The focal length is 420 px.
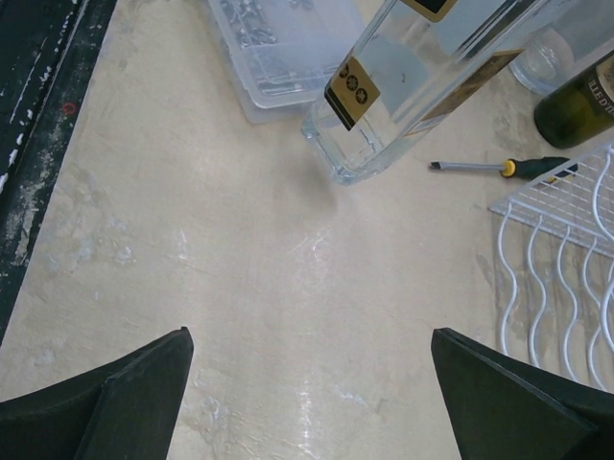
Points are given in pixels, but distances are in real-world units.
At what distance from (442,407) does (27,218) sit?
0.34m

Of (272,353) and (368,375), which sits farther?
(368,375)

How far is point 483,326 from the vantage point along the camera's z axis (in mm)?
379

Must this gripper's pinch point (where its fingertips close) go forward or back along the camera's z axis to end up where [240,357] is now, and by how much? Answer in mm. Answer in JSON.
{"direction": "forward", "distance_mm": 146}

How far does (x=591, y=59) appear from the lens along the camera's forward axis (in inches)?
19.26

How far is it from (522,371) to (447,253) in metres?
0.31

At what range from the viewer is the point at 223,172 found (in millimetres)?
336

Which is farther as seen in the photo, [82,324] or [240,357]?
[240,357]

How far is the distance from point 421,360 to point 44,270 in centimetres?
28.7

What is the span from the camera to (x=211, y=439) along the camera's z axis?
26.9 centimetres

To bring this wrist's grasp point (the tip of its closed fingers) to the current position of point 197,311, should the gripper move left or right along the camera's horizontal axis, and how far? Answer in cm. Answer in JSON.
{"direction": "left", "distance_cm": 7.8}

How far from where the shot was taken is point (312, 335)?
31.7cm

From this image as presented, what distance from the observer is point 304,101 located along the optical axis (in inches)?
13.83

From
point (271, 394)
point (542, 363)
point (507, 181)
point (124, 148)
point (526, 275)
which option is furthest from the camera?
point (507, 181)

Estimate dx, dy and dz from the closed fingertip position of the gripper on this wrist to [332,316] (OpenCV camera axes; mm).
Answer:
(19, 31, 183)

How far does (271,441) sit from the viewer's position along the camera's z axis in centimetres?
28.1

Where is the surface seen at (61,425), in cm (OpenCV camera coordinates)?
(-4.2, 3.3, 7.1)

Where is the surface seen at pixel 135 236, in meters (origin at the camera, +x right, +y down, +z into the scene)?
(-0.120, 0.004, 0.295)

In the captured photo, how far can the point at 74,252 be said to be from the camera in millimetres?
277

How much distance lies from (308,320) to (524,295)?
0.24 metres

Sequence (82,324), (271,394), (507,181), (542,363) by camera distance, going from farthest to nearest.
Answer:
1. (507,181)
2. (542,363)
3. (271,394)
4. (82,324)

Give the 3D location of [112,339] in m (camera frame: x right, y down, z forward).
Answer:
(-0.124, 0.070, 0.267)

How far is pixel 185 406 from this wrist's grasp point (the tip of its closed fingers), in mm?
166

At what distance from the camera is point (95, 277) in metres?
0.28

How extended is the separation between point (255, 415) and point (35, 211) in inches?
7.91

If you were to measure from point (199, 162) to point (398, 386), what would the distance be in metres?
0.24

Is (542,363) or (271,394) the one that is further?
(542,363)
